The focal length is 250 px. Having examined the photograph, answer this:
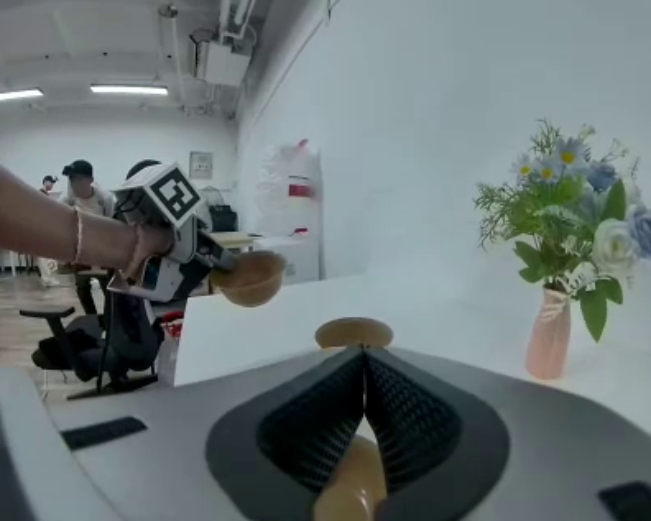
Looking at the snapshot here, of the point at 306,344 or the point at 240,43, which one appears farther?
the point at 240,43

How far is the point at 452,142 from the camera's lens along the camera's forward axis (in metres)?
0.521

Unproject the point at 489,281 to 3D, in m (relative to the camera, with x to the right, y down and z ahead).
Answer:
(0.362, 0.057, 0.486)

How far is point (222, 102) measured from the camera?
412.0 centimetres

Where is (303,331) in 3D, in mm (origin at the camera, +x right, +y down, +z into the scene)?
(-46, 141, 499)

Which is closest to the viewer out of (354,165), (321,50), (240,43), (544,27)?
(544,27)

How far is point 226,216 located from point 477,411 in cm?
461.8

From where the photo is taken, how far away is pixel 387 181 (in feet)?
2.543

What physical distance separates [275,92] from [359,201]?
182.4cm

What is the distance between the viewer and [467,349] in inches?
14.77

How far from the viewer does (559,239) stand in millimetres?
166

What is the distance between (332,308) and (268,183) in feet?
2.732

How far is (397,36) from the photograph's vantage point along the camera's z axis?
62.6 centimetres

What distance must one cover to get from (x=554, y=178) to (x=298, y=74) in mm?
1862

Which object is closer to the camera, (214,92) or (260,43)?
(260,43)

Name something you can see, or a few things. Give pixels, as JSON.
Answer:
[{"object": "tabletop", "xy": [627, 357]}]

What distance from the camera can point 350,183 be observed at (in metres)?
0.980

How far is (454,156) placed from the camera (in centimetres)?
52.5
